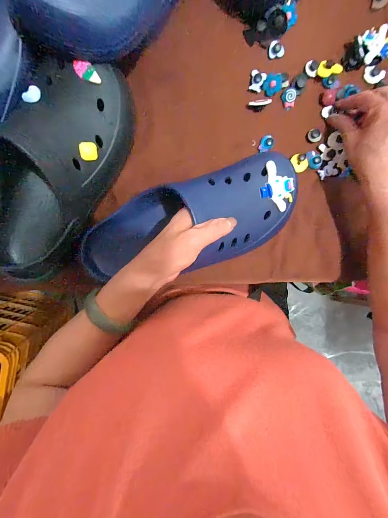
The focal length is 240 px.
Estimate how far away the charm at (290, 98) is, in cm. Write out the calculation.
Edge pixels: (294, 87), (286, 110)
Real size ≈ 3.3 cm
Size in the image = √((294 - 286)² + (110 - 87)²) = 24 px
Depth = focal length × real size / size in the image = 240 × 3.3 / 24 = 33.0 cm
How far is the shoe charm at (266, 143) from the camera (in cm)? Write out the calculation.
Edge pixels: (266, 135), (266, 152)
Real size ≈ 2.3 cm
Size in the image = 152 - 135 = 17 px
Depth = focal length × real size / size in the image = 240 × 2.3 / 17 = 32.5 cm
